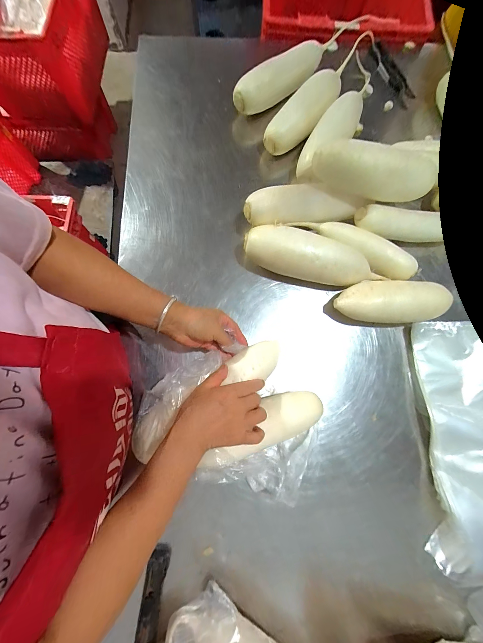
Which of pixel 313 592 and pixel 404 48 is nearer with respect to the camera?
pixel 313 592

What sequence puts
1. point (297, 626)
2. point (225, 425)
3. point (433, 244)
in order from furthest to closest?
1. point (433, 244)
2. point (297, 626)
3. point (225, 425)

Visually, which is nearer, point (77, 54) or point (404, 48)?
point (404, 48)

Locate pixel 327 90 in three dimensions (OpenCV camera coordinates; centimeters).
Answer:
(18.0, -48.2, 50.2)

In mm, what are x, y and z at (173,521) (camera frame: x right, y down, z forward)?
(-113, 332, 398)

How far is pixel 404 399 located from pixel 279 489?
0.277 meters

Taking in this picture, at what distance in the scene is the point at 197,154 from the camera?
571mm

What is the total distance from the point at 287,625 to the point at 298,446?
0.259m

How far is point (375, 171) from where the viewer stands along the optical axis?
1.313 feet

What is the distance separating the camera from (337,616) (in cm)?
37.9

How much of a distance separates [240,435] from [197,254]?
13.54 inches

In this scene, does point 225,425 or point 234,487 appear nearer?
point 225,425

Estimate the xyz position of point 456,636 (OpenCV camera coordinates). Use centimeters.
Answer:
(33.1, 48.7, 37.1)

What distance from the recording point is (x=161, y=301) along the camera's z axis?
0.336 meters

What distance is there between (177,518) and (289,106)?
2.611 ft

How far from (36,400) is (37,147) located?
181.6cm

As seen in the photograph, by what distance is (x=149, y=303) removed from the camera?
1.074ft

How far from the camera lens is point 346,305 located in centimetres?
42.8

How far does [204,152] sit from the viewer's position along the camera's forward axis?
0.585 metres

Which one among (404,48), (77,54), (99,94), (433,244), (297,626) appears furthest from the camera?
(99,94)

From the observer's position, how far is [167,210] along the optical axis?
0.509 m

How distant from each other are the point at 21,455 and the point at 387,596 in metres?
0.569

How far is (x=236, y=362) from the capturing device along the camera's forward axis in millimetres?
383
